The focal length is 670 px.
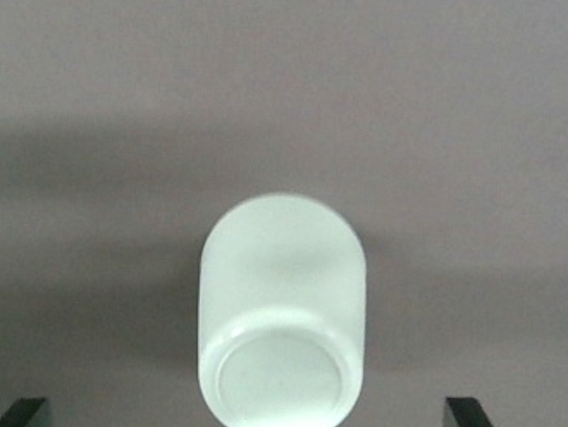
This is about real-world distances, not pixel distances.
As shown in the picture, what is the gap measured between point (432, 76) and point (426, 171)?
0.135 ft

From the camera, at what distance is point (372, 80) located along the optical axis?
0.891 feet

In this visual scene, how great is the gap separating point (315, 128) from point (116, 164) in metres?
0.09

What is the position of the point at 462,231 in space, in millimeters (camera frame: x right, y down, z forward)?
(79, 8, 298)

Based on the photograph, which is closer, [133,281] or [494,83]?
[494,83]

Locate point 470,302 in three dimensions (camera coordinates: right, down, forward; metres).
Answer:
(0.087, 0.041, 0.312)

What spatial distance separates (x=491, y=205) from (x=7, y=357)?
237mm

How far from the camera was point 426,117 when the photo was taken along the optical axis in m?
0.28

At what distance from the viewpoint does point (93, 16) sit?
26.1 cm

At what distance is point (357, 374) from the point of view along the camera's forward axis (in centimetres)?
22.8

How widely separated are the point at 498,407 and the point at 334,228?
5.27 inches

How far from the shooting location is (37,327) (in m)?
0.32

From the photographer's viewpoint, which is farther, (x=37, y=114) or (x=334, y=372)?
(x=37, y=114)

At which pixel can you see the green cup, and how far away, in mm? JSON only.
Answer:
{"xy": [281, 321], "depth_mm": 216}

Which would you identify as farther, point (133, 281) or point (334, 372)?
point (133, 281)

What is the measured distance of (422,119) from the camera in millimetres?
278

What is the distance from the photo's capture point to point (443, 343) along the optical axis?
32.0 centimetres

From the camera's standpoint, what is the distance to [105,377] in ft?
1.07
